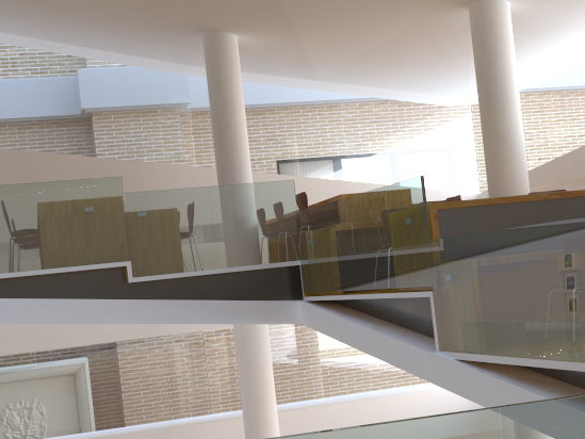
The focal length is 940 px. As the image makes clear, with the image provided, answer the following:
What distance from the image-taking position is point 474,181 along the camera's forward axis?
1465cm

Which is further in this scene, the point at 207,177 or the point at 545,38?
the point at 207,177

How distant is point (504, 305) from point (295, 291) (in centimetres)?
372

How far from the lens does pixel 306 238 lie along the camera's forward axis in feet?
28.6

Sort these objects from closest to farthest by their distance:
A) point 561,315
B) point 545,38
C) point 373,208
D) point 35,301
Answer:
point 561,315 → point 373,208 → point 35,301 → point 545,38

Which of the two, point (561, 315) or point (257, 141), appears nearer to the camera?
point (561, 315)

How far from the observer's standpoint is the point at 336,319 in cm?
809

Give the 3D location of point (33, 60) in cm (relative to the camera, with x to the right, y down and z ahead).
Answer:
(-354, -217, 1307)

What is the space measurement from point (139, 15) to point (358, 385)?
243 inches

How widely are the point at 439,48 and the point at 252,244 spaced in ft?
14.7

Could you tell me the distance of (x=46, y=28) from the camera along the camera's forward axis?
1245 cm

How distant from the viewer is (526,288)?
544 cm

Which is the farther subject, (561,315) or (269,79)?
(269,79)

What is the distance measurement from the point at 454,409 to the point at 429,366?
7.80m

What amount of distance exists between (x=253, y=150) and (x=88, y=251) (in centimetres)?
564

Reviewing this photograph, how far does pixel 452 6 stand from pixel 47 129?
5866mm

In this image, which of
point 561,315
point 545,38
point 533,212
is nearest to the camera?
point 561,315

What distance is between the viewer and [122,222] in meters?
8.52

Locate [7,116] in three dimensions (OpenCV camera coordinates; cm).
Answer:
(-386, -139, 1292)

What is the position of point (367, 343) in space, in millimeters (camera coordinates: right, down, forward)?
(597, 994, 7520)

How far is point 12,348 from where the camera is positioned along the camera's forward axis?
12.4 m

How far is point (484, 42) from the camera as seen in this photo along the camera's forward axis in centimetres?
998

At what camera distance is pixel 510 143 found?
9.87 meters
